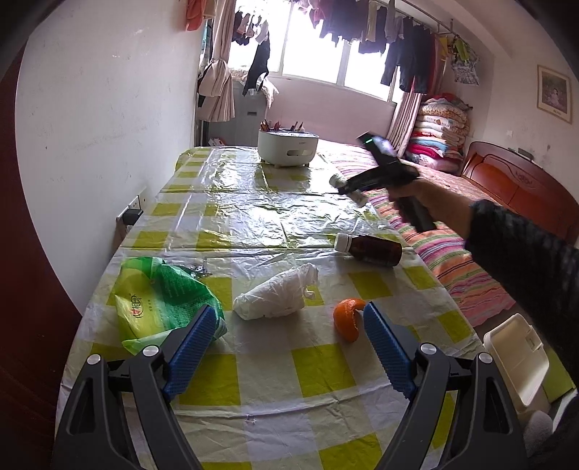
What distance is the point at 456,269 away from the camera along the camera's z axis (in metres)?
0.40

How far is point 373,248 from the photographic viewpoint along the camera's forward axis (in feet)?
1.12

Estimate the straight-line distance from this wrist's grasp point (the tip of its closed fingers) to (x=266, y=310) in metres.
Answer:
0.11

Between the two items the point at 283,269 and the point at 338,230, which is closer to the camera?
the point at 283,269

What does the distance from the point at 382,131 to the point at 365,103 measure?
46.4 cm

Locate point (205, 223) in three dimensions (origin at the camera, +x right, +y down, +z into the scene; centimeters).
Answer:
(-15.3, -4.0, 38.3)

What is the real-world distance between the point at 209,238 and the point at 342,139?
277.5 centimetres

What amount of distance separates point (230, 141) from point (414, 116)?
2.33 meters

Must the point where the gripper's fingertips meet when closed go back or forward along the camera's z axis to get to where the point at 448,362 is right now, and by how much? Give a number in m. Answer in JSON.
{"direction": "back", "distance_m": 0.067}

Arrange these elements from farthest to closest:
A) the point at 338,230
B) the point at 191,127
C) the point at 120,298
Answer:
1. the point at 191,127
2. the point at 338,230
3. the point at 120,298

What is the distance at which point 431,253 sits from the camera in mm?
436

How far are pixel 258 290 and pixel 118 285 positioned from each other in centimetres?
15.8

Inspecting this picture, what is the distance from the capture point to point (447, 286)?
1.269ft

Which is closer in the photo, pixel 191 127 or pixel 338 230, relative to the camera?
pixel 338 230

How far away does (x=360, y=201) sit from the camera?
45.2 cm

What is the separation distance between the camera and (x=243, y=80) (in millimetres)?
1522

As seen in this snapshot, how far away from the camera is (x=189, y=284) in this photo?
224mm

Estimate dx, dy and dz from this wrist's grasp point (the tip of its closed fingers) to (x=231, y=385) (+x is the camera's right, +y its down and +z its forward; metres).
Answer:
(-0.053, 0.094, 0.040)

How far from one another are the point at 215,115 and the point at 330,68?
5.538ft

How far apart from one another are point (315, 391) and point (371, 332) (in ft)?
0.37

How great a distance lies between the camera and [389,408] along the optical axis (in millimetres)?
160

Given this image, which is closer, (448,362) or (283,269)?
(448,362)

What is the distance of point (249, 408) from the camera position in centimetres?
15.4

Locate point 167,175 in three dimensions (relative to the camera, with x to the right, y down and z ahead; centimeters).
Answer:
(-63.5, -36.2, 99.5)

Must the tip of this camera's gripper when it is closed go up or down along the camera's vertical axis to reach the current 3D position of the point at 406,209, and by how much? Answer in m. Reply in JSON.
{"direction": "up", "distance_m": 0.098}

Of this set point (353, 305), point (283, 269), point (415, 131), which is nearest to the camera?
point (353, 305)

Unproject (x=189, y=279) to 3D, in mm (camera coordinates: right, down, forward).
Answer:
(-111, 38, 227)
